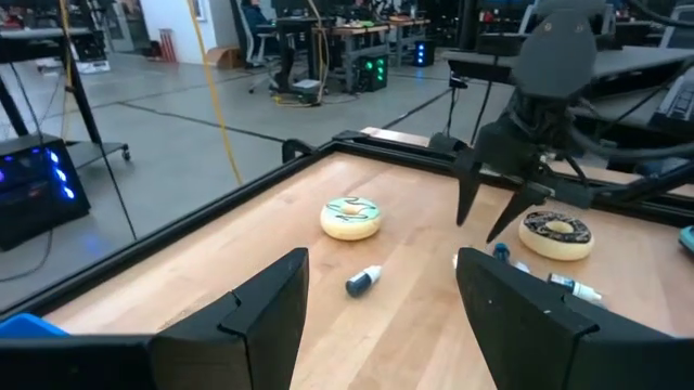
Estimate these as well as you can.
Relative to the end effector, the brown-iced donut falls on the right.
The distance separating the small dark bottle seen at (362, 281) from the fingertips is 27 cm.
For a straight-on approach to the blue basket seen at (25, 326), shift the end effector 27 cm left and 13 cm down.
Measured along the approach axis, the fingertips are short of the brown-iced donut by 29 cm.
